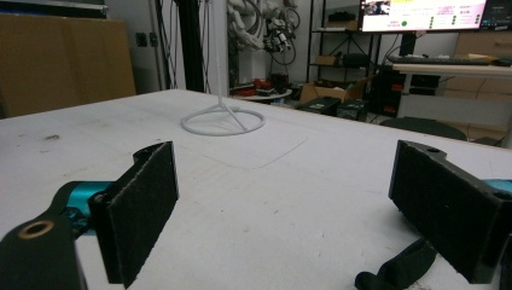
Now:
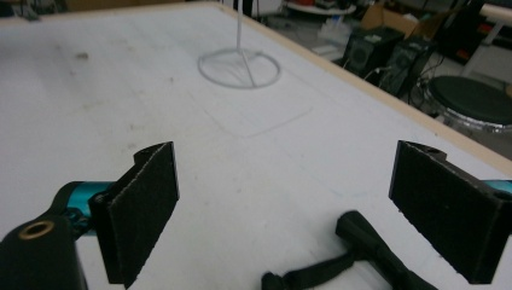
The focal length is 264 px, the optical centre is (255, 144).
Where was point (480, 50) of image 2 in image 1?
[403, 98]
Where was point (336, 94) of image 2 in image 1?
[322, 125]
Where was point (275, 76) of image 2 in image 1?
[261, 122]
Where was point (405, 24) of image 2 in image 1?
[337, 93]
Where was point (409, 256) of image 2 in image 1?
hidden
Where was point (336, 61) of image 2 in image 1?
hidden
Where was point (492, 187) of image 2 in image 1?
on the gripper
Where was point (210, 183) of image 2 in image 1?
[240, 211]
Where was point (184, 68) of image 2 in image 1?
[168, 130]
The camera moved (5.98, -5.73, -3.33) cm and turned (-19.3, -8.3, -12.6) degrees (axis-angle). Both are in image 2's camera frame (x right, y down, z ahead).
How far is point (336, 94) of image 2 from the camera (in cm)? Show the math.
Same point in image 1: (322, 125)
Lens distortion: small
With the camera's turn undone = (322, 125) rotated by (19.3, 8.3, 12.6) degrees = (385, 49)
Parallax in x = 385 - 336 = 49 px
Pixels from centre = 385 - 255 = 130 px
Depth = (focal length * move right - pixels from centre * move ahead) / parallax = (264 * 5.98 - 130 * (-3.33)) / 49 = (1578.72 - (-432.9)) / 49 = 2011.62 / 49 = 41.1 cm
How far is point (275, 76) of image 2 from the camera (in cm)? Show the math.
Same point in image 1: (261, 122)
Lens distortion: small
With the camera's turn undone = (261, 122) rotated by (19.3, 8.3, 12.6) degrees = (318, 32)
Parallax in y = 32 - 76 = -44 px
Pixels from centre = 32 - 144 = -112 px
Depth = (focal length * move down - pixels from centre * move ahead) / parallax = (264 * (-5.73) - (-112) * (-3.33)) / (-44) = (-1512.72 - 372.96) / (-44) = -1885.68 / (-44) = 42.9 cm
